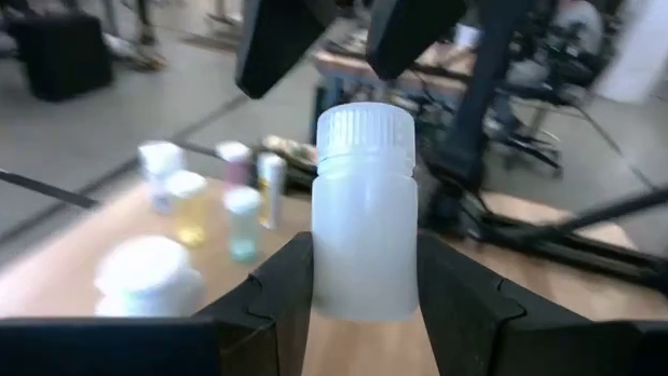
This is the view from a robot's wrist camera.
So which is further, the spot at pixel [29, 209] or the spot at pixel [434, 326]?
a: the spot at pixel [434, 326] b: the spot at pixel [29, 209]
-> b: the spot at pixel [29, 209]
Can you tell how far the spot at pixel [441, 162] is from the camera?
a: 55.8 cm b: 21.7 cm c: 34.8 cm
-> a: 55.8 cm
If you stretched a string from the spot at pixel [441, 162] straight to the spot at pixel [434, 326], how long would it be?
a: 178.1 cm b: 94.3 cm c: 49.9 cm
-> c: 49.9 cm
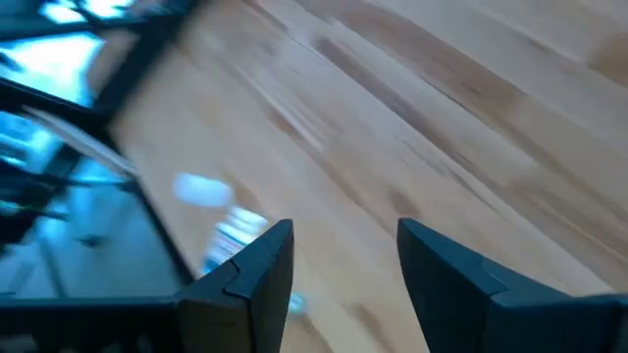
So which is further, the spot at pixel [471, 279] or the spot at pixel [155, 322]?
a: the spot at pixel [155, 322] b: the spot at pixel [471, 279]
-> b: the spot at pixel [471, 279]
Can you tell how far the spot at pixel [552, 207] is from the camera?
a: 47.8 cm b: 14.9 cm c: 8.4 cm d: 26.7 cm
-> d: 26.7 cm
If you stretched a string from the spot at pixel [596, 268] straight to the spot at pixel [471, 279], how long would it be?
a: 26.7 cm b: 4.4 cm c: 14.7 cm d: 8.1 cm
-> a: 26.7 cm
